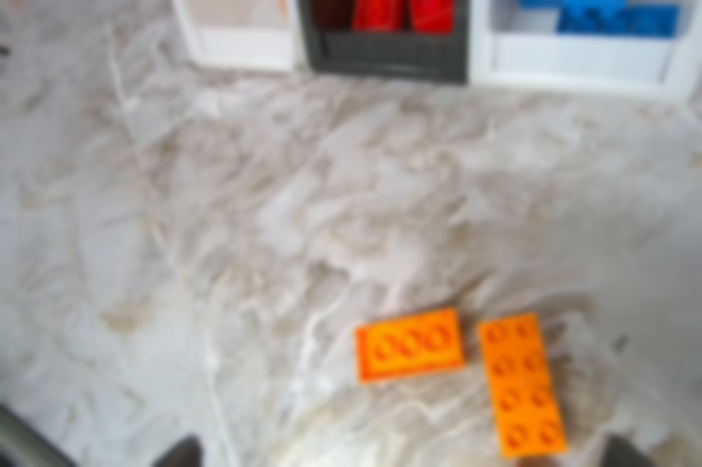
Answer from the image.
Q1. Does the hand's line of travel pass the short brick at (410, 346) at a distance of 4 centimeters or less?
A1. no

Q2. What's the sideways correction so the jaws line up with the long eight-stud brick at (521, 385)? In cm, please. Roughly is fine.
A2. right: 6 centimeters

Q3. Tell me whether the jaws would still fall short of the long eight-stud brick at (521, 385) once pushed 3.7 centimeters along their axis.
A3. yes

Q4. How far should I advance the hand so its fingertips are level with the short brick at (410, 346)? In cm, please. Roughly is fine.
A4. 13 centimeters

